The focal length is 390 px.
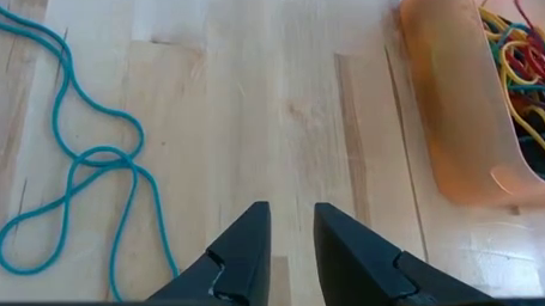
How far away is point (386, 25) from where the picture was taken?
0.973 feet

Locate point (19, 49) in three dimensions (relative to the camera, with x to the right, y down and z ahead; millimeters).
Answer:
(-131, -54, 198)

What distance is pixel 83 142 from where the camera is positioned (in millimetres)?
192

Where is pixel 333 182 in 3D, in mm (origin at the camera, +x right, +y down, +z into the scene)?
(36, 17, 231)

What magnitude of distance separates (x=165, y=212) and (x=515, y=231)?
0.23 meters

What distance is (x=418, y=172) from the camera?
255mm

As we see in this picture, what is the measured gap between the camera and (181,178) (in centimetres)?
20.2

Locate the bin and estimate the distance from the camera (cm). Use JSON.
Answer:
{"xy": [482, 123], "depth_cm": 21.9}

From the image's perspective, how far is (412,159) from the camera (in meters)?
0.26

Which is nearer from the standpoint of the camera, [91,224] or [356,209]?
[91,224]

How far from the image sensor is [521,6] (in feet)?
1.07

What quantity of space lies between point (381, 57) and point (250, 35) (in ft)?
0.32

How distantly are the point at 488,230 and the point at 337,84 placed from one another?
138mm

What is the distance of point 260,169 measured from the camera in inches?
8.63

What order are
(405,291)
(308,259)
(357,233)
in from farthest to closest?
(308,259), (357,233), (405,291)

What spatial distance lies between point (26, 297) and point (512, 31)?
12.69 inches

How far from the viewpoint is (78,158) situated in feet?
0.61

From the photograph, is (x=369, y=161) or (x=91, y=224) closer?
(x=91, y=224)
